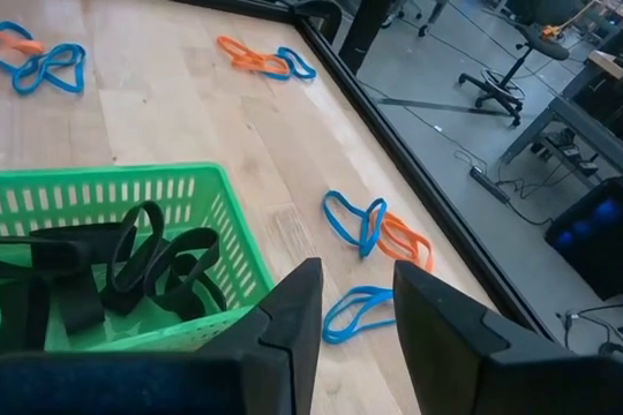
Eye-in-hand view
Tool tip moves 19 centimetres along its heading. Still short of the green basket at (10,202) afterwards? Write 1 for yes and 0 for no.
0
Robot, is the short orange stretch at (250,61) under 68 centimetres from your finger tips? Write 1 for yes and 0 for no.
1
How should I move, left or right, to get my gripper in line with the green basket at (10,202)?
left
